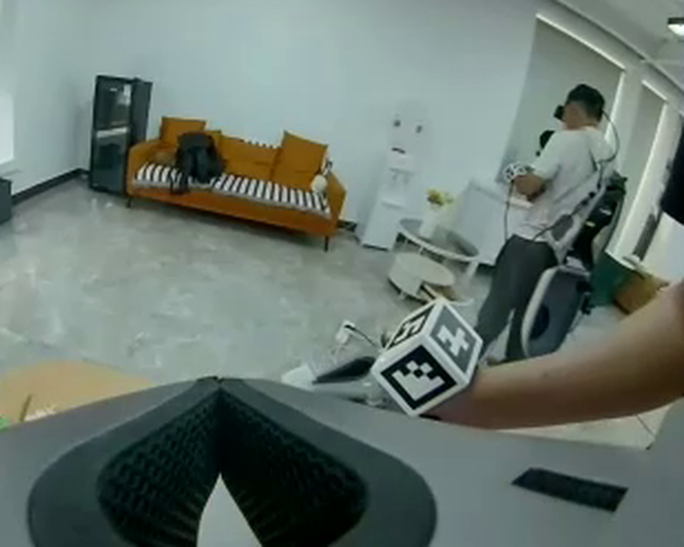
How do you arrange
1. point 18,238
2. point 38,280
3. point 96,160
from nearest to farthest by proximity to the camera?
point 38,280
point 18,238
point 96,160

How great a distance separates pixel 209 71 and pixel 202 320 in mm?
2258

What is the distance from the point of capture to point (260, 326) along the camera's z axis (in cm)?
173.1

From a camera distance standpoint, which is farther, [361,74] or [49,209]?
[361,74]

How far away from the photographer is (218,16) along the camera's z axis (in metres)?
2.243

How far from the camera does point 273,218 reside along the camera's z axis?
8.464ft

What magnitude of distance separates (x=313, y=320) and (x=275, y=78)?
2109 millimetres

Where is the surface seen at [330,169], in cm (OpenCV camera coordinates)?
(-7.1, -95.8, 307.7)

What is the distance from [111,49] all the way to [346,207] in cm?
275.8

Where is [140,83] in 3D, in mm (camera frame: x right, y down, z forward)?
(-1589, -1605, 2142)

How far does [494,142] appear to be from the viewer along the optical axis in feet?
10.726

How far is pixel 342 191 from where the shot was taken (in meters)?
2.607

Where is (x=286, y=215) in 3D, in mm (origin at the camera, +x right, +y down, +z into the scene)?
(-417, -447, 2590)

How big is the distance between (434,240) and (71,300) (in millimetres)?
2290

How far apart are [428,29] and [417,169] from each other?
126.7 centimetres

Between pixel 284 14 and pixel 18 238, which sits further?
pixel 284 14

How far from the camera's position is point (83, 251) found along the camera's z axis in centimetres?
163.9

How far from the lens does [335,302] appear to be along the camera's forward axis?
2188mm

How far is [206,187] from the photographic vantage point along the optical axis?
2351mm

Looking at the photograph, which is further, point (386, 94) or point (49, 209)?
point (386, 94)

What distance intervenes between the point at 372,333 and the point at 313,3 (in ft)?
8.719

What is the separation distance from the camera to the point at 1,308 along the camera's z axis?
1027 millimetres

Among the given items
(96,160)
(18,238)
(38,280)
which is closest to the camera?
(38,280)
